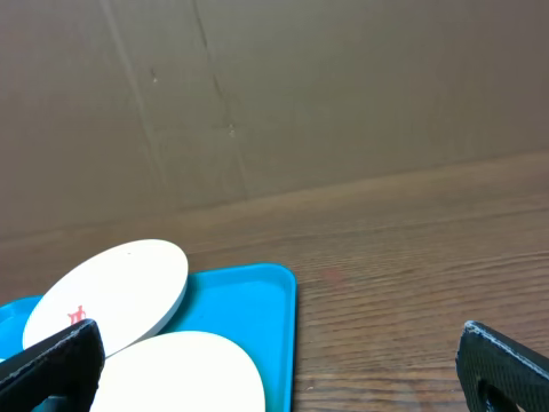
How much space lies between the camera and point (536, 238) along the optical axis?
0.377 metres

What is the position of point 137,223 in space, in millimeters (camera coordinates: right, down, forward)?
(-248, 32, 677)

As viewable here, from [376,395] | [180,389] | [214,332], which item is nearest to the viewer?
[376,395]

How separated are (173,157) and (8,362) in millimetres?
604

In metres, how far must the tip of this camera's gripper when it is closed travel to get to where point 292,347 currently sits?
0.237

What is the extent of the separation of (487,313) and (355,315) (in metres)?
0.112

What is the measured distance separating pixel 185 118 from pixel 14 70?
302 millimetres

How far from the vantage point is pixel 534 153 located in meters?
0.542

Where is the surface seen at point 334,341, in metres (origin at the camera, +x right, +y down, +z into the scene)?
(0.053, 0.119, 0.325)

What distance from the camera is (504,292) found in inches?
12.80

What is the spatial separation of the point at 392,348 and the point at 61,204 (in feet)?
2.215

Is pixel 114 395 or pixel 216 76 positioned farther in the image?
pixel 216 76

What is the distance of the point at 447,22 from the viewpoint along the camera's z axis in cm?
50.2

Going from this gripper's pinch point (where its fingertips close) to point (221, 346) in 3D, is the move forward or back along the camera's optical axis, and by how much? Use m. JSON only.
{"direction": "forward", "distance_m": 0.243}

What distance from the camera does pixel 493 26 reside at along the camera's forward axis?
1.628 feet

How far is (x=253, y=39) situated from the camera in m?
0.549

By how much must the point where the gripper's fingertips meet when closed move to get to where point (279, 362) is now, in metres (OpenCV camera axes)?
(0.004, 0.099, 0.223)

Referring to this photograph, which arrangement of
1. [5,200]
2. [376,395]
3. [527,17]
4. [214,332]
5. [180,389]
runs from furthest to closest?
[5,200] > [527,17] > [214,332] > [180,389] > [376,395]

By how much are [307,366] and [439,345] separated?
109 millimetres

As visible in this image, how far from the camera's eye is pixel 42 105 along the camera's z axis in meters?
0.642

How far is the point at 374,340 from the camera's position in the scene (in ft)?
1.035

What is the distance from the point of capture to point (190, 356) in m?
0.343

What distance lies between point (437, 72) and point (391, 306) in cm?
36.5

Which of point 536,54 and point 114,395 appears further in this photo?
point 536,54

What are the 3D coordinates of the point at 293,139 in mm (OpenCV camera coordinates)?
(31, -109, 604)

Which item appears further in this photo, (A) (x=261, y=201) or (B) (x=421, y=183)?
(A) (x=261, y=201)

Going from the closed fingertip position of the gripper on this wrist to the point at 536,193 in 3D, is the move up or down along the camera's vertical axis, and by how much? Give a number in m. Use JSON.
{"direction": "up", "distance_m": 0.049}
